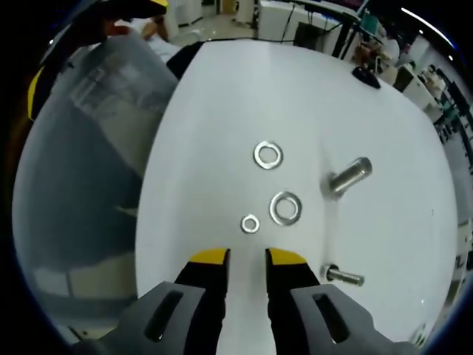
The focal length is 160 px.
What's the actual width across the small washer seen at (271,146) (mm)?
It measures about 34 millimetres.
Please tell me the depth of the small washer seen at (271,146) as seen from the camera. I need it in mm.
The small washer seen at (271,146) sits about 183 millimetres away.
